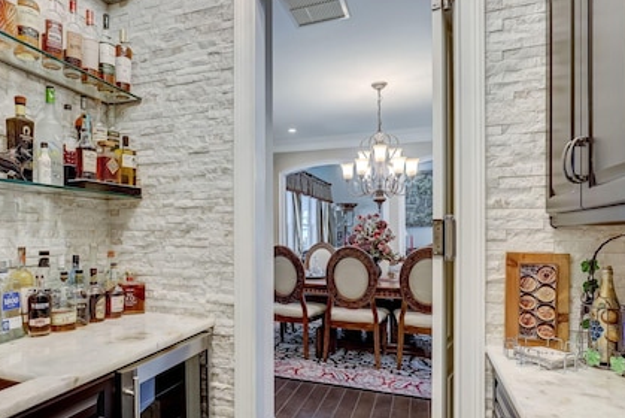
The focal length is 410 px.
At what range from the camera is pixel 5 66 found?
1.50m

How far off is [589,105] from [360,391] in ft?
8.81

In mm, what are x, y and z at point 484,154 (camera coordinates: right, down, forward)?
(578, -180, 1553)

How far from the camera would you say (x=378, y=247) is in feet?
15.6

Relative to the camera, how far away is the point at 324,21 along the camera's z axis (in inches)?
126

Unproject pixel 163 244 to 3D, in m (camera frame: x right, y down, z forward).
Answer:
(-0.71, 0.17, 1.87)

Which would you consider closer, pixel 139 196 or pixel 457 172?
pixel 457 172

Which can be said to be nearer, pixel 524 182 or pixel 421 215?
pixel 524 182

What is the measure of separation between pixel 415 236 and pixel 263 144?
24.9ft

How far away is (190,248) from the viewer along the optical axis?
184cm

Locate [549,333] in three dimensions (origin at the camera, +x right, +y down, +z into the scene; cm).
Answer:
(76, 41, 145)

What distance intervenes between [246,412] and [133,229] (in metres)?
1.01

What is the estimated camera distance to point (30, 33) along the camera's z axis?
1461 millimetres

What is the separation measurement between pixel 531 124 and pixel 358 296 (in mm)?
2625

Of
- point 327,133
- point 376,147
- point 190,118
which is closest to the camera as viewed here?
point 190,118

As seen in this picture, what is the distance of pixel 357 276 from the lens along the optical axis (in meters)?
3.91

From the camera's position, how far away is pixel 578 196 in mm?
1182

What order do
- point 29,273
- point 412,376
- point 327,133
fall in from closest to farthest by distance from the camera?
point 29,273 < point 412,376 < point 327,133

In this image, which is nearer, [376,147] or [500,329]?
[500,329]

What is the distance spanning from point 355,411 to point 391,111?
3.80 meters

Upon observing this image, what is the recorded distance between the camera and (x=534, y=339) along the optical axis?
1.46m

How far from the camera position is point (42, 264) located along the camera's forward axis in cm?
146

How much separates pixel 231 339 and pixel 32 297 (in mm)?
821
